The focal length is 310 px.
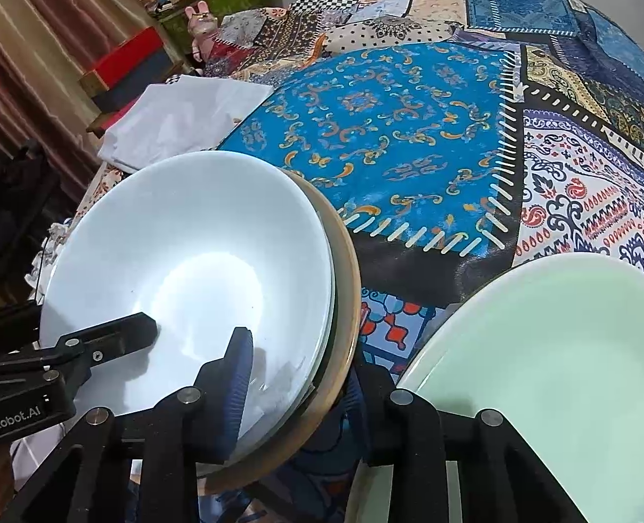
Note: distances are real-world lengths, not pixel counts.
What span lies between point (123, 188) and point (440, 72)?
276 millimetres

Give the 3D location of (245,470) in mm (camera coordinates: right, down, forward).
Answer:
(-23, 67, 80)

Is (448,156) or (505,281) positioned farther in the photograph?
(448,156)

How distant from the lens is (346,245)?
116 millimetres

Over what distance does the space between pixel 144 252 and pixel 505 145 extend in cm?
23.9

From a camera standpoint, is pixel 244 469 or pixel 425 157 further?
pixel 425 157

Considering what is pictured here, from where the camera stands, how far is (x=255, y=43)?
735 mm

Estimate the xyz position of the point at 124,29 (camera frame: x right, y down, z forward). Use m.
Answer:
(-0.960, -1.202, 0.976)

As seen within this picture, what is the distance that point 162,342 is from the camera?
0.478ft

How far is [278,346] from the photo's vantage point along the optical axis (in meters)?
0.129

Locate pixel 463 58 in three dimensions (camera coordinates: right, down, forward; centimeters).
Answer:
(14.6, -19.9, 23.2)

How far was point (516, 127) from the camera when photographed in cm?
17.5

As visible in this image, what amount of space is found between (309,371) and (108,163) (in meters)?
0.823

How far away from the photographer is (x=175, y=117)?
22.40 inches

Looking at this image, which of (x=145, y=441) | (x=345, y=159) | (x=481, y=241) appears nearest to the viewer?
(x=145, y=441)

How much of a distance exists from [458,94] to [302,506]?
0.297 metres

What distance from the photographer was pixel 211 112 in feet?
1.742

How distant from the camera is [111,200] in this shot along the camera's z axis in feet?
0.445

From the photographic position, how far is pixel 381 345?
0.137 meters

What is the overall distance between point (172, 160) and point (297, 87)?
17.0 cm

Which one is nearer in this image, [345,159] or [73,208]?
[345,159]

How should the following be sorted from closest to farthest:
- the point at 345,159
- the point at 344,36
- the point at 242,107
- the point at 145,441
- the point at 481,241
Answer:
the point at 145,441, the point at 481,241, the point at 345,159, the point at 344,36, the point at 242,107

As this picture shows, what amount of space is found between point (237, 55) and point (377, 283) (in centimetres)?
87.7
